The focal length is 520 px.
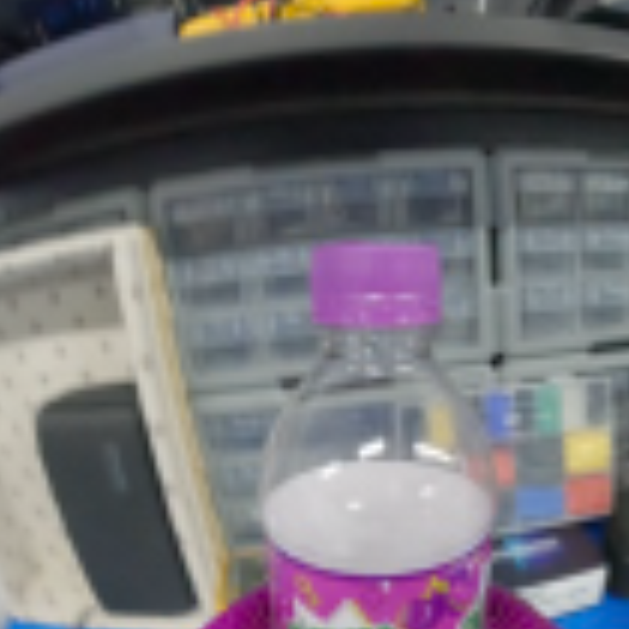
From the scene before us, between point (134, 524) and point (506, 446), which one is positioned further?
point (506, 446)

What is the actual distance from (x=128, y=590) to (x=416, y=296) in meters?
0.430

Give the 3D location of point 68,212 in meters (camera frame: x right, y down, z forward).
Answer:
(-0.216, -0.093, 0.417)

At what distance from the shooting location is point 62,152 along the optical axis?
0.542 m

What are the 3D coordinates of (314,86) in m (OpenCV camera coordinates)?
(-0.004, -0.192, 0.413)

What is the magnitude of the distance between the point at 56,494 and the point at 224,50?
34.8 centimetres

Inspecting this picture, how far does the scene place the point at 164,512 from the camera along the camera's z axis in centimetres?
38.1

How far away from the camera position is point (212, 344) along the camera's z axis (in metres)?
0.445

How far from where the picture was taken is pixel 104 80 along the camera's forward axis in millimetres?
269

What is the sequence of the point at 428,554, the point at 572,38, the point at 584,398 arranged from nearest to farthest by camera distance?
1. the point at 428,554
2. the point at 572,38
3. the point at 584,398

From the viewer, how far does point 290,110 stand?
0.544 metres

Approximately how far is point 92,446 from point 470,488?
1.113ft

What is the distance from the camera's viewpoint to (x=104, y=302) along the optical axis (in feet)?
1.377

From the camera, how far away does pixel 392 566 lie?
3.50 inches

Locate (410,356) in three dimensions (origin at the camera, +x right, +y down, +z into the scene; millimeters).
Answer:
(19, 8, 105)

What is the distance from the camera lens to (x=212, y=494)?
1.540 feet

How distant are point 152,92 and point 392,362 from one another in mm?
294

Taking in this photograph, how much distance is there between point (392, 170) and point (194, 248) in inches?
6.80

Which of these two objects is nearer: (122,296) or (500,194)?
(122,296)

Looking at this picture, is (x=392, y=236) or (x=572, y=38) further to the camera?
(x=392, y=236)

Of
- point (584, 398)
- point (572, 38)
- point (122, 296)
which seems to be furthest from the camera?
point (584, 398)

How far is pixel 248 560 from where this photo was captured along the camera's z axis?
45.2 cm

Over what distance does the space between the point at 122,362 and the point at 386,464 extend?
0.380m
